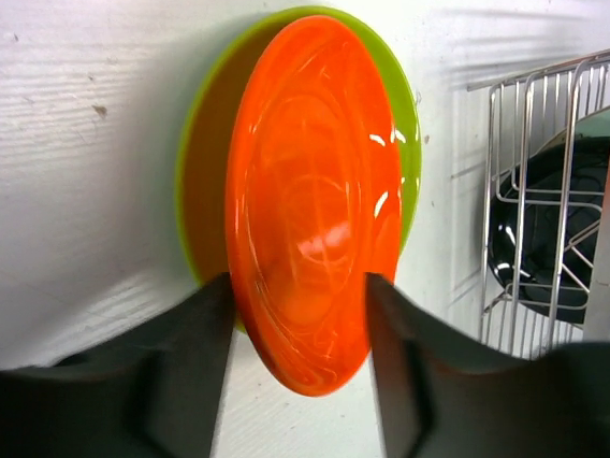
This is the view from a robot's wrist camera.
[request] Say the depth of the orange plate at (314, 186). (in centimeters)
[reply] approximately 16.4 centimeters
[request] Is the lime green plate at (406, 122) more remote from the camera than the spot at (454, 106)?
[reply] no
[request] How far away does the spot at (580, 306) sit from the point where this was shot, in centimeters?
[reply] approximately 28.9 centimeters
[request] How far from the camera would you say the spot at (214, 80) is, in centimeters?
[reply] approximately 15.3 centimeters
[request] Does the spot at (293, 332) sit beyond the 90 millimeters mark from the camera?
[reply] yes
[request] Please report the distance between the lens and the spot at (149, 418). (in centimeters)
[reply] approximately 7.4 centimeters
